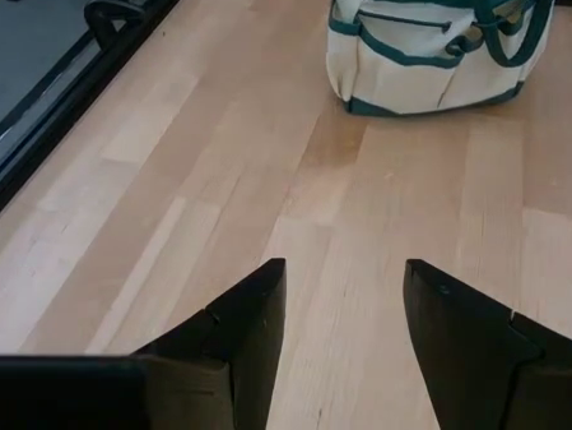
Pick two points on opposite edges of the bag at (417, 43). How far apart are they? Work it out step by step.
True size ≈ 17.8 cm
Endpoints: (326, 43), (545, 43)
Apparent size = 545 - 326 = 219 px
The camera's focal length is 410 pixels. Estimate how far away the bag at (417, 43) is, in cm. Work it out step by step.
Depth = focal length × true size / apparent size = 410 × 17.8 / 219 = 33.3 cm
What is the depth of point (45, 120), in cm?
39.8
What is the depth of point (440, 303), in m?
0.082
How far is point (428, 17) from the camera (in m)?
0.305
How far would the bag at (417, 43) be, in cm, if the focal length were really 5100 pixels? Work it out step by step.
Depth = focal length × true size / apparent size = 5100 × 17.8 / 219 = 414.5 cm
